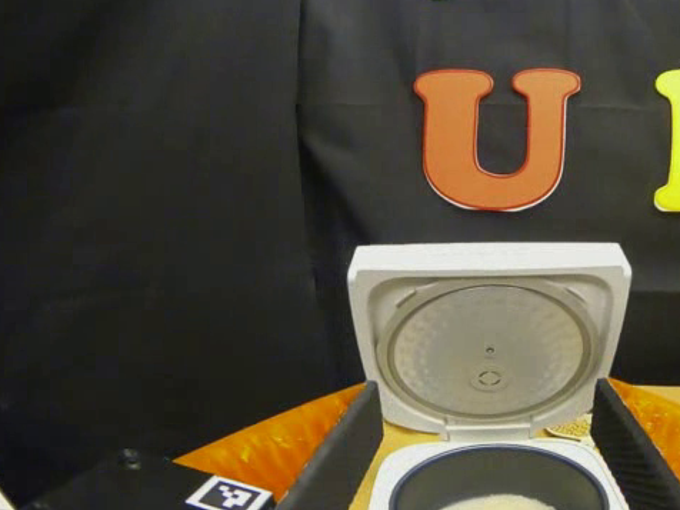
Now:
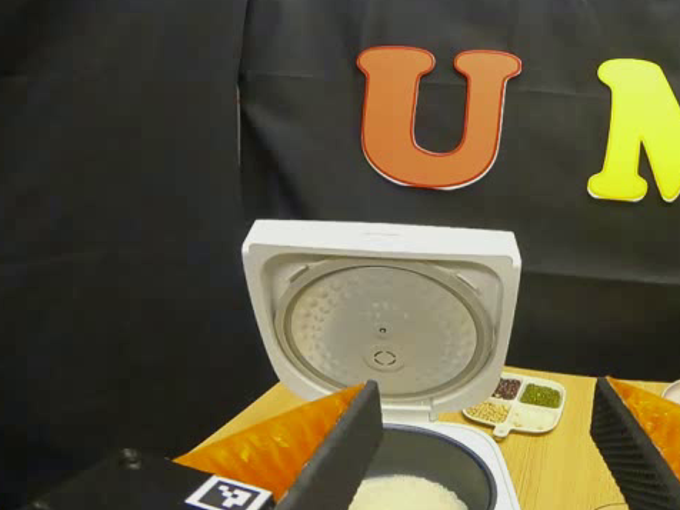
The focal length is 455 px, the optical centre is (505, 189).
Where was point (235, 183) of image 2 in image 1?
[299, 215]
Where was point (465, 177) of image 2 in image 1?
[531, 198]
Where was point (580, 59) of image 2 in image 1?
[637, 72]
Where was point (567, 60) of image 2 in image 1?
[625, 74]
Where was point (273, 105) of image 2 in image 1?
[331, 134]
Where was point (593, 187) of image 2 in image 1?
[660, 201]
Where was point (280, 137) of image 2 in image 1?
[340, 167]
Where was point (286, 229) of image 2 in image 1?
[391, 253]
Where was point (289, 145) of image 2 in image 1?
[350, 174]
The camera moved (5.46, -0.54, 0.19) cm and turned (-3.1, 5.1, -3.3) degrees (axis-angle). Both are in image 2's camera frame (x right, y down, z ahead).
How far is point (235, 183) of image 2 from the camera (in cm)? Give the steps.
In image 1: (299, 215)
Lens distortion: too large to triangulate
Depth by eye ≈ 83.2 cm
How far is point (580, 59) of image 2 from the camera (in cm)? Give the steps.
In image 1: (637, 72)
Lens distortion: too large to triangulate
Depth by eye ≈ 81.5 cm
